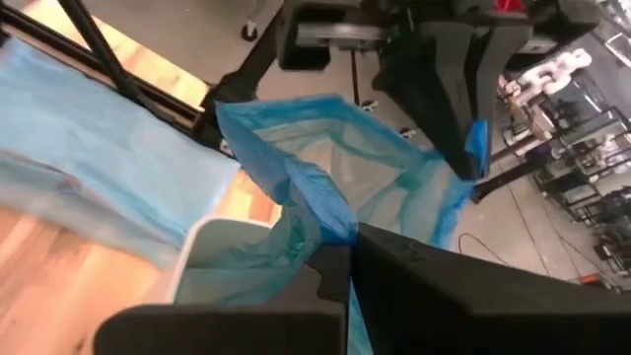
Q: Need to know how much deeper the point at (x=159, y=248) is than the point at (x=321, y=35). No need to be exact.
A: 341 mm.
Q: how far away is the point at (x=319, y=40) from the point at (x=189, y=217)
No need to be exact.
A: 458 mm.
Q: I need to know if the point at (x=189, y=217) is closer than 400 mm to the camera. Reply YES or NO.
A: NO.
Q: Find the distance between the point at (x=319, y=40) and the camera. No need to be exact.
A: 157 mm.
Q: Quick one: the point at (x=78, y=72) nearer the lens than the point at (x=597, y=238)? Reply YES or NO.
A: YES.
